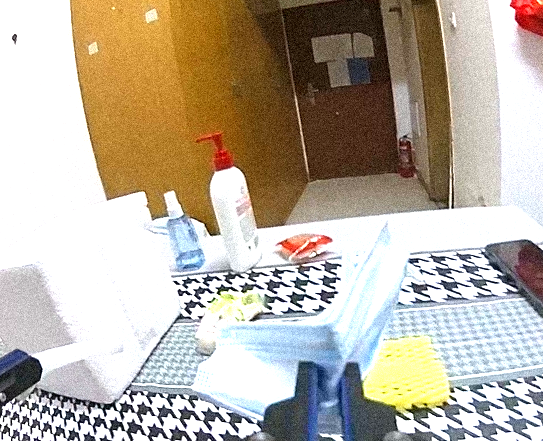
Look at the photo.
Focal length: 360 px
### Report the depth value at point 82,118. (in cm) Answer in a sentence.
The estimated depth of point 82,118 from the camera is 161.3 cm.

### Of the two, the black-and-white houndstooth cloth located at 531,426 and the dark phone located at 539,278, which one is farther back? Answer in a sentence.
Comparing the black-and-white houndstooth cloth located at 531,426 with the dark phone located at 539,278, the object at greater depth is the dark phone.

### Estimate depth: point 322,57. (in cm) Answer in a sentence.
The distance between the camera and point 322,57 comes out to 361.1 cm.

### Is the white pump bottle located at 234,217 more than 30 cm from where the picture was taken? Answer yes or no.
Yes

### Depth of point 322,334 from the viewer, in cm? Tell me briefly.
The depth of point 322,334 is 12.4 cm.

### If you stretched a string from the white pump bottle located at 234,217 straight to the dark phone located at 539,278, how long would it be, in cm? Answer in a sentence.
The distance separating the white pump bottle located at 234,217 and the dark phone located at 539,278 is roughly 39.4 cm.

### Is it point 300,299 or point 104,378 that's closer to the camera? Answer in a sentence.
Of point 300,299 and point 104,378, nearest the camera position is point 104,378.

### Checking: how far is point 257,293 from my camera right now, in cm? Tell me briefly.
Point 257,293 has a depth from the camera of 40.7 cm.

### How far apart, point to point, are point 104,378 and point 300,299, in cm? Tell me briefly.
The 3D distance between point 104,378 and point 300,299 comes to 23.8 cm.

